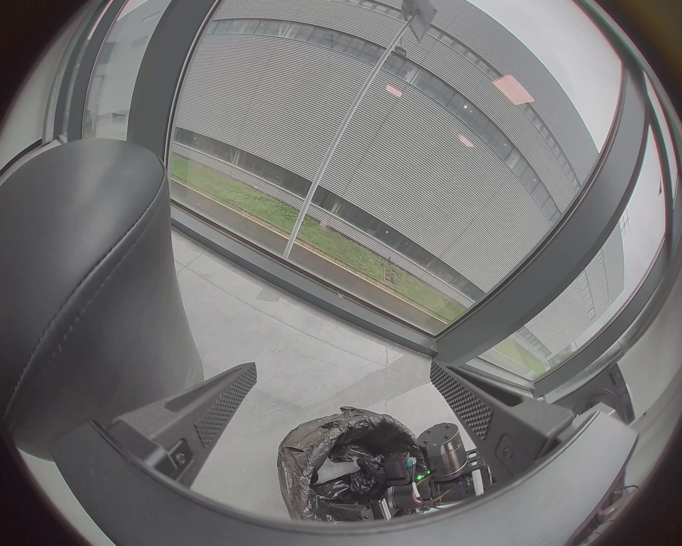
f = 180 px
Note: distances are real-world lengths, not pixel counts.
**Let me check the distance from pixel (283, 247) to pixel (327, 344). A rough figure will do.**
0.36 m

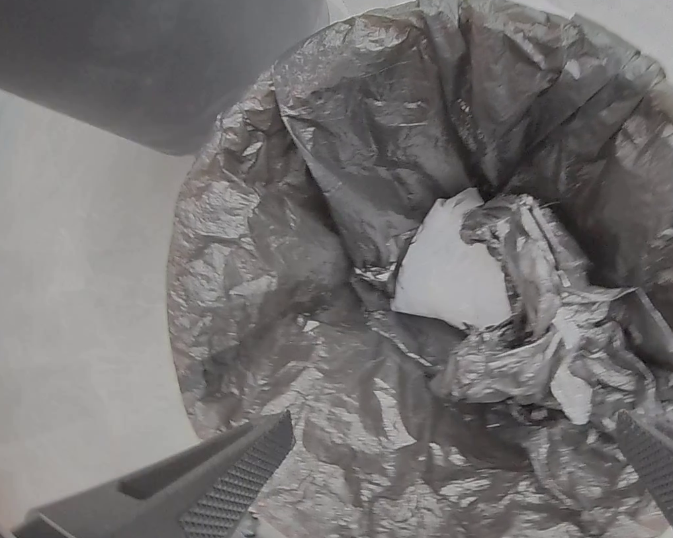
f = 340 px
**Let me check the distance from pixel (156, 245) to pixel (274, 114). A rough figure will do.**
0.44 m

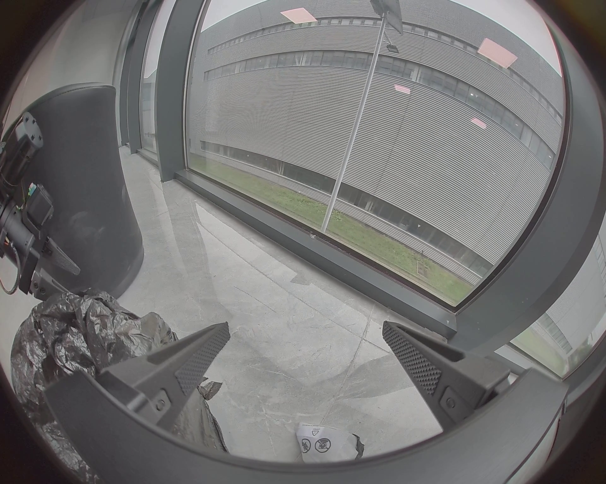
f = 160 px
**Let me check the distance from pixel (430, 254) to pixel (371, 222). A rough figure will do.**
0.17 m

